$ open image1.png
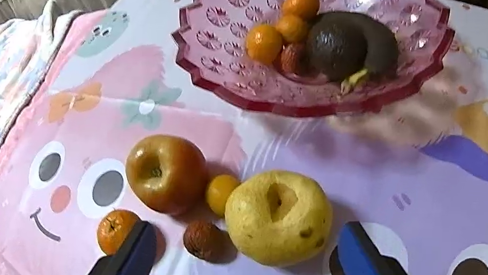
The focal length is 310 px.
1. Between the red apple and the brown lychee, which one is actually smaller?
The brown lychee.
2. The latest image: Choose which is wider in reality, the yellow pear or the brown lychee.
The yellow pear.
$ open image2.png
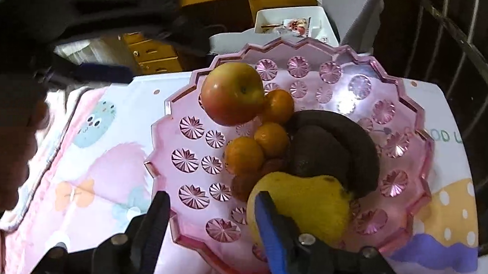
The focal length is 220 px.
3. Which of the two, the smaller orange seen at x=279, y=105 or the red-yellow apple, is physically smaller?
The smaller orange.
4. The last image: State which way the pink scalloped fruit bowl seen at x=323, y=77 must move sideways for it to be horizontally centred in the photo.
Left.
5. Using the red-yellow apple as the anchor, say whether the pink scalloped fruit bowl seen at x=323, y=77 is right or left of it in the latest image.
Right.
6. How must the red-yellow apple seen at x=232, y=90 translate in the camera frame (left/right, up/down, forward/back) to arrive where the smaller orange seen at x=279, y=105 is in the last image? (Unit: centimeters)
Right 5.2 cm, down 1.0 cm and forward 2.3 cm.
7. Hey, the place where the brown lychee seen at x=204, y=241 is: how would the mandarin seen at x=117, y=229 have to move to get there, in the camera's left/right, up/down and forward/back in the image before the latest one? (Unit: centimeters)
Right 7.2 cm, down 0.3 cm and back 0.7 cm.
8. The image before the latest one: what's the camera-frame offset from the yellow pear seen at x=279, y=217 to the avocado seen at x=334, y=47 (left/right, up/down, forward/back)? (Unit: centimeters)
Right 5.9 cm, up 13.3 cm and forward 7.4 cm.
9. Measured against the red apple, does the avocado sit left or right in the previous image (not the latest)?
Right.
